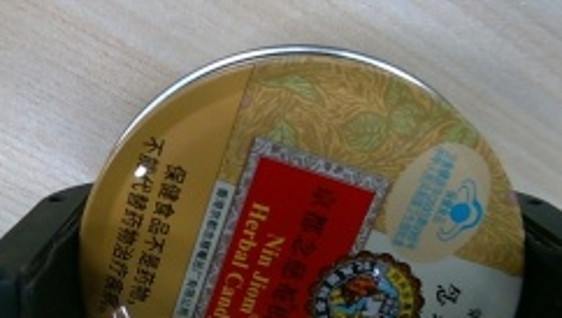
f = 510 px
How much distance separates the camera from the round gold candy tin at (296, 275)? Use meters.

0.070 meters

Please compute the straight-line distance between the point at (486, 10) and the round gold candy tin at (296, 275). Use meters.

0.071 meters

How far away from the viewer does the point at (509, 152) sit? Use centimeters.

11.4 centimeters

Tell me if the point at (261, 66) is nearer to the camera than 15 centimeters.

yes

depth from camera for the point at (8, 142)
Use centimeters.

10.8 centimeters

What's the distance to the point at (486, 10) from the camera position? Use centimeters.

10.7 centimeters

